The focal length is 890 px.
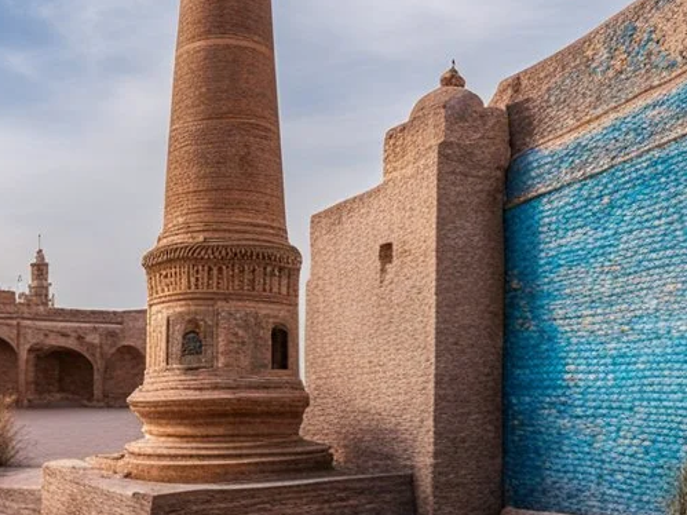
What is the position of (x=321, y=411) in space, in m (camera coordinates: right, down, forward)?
(-0.24, 1.74, 10.13)

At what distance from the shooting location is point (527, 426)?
312 inches

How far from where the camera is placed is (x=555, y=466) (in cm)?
756

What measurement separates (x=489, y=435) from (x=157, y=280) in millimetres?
3713

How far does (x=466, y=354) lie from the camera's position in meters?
8.10

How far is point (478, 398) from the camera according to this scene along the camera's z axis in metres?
8.14

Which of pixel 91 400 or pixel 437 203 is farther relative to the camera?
pixel 91 400

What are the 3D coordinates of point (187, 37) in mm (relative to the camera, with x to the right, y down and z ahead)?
(-1644, -2330, 9455)

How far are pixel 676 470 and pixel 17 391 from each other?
21.5 metres

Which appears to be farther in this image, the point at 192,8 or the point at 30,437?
the point at 30,437

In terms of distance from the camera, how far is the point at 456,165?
830cm

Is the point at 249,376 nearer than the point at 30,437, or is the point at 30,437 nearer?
the point at 249,376

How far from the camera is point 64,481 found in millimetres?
8747

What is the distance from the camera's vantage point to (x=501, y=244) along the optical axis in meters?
8.49

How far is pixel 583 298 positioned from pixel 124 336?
2025 centimetres

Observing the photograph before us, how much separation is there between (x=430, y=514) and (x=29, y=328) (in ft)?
63.4

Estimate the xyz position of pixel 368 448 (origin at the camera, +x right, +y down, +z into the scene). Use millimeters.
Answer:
(255, 1913, 8964)

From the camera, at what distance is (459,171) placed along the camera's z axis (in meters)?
8.31

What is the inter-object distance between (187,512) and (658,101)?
16.0 ft

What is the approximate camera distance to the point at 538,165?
814 cm

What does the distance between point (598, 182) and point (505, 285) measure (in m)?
1.47

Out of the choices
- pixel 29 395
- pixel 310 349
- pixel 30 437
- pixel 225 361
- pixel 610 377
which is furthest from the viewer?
pixel 29 395

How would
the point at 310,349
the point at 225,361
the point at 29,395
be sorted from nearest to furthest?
the point at 225,361 < the point at 310,349 < the point at 29,395
